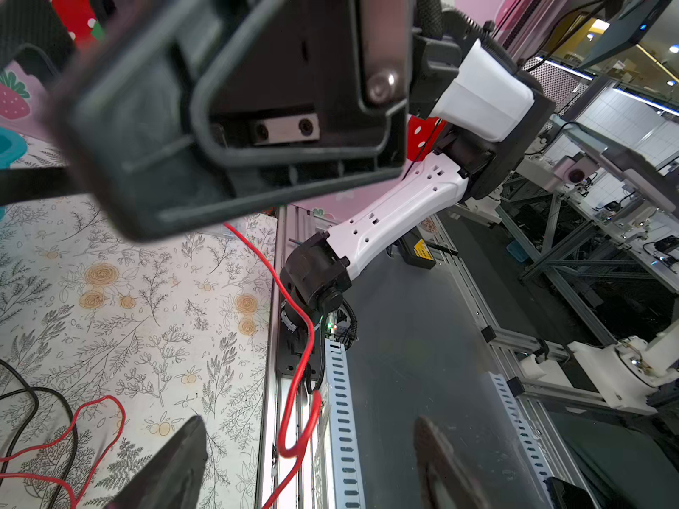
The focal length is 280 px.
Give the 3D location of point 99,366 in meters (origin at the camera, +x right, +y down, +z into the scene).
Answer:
(-0.275, 0.120, 0.299)

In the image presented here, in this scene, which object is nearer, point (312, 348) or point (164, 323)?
point (164, 323)

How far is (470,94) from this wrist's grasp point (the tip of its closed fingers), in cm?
27.5

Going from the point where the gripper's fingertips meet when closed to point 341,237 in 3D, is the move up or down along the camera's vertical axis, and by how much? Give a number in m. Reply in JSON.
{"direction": "up", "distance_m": 0.075}

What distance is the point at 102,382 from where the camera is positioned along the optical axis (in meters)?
0.290

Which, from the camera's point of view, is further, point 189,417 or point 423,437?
point 189,417

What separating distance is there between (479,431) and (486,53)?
1.659 feet

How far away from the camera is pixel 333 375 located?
0.430 metres

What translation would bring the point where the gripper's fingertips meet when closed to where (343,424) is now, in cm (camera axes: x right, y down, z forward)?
(1.1, 16.5, 29.3)

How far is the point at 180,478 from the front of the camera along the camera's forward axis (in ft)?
0.226

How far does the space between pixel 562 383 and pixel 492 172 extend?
57.9cm

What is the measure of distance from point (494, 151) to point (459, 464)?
1.084ft

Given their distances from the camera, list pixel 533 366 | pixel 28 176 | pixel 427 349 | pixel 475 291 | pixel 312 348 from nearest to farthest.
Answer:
pixel 28 176 < pixel 312 348 < pixel 427 349 < pixel 533 366 < pixel 475 291

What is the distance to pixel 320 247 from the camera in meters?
0.393

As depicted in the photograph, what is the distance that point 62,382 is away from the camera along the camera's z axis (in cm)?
27.4

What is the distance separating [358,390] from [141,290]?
1.128 ft

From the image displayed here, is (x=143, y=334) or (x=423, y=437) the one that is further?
(x=143, y=334)

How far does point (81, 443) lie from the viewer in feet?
0.825

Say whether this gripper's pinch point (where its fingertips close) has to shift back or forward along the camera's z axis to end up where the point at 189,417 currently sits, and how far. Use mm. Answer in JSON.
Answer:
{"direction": "forward", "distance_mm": 215}

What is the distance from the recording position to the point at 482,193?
1.171 feet

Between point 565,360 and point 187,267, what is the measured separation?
0.869 meters

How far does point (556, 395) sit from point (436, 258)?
0.374 meters

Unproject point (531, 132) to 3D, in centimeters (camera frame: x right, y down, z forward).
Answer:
(18.9, -11.4, 30.8)

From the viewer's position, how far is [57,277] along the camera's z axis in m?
0.339

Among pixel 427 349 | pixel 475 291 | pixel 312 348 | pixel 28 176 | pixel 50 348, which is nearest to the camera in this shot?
pixel 28 176

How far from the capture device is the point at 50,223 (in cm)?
38.0

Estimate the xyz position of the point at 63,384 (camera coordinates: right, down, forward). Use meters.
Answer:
(-0.294, 0.129, 0.273)
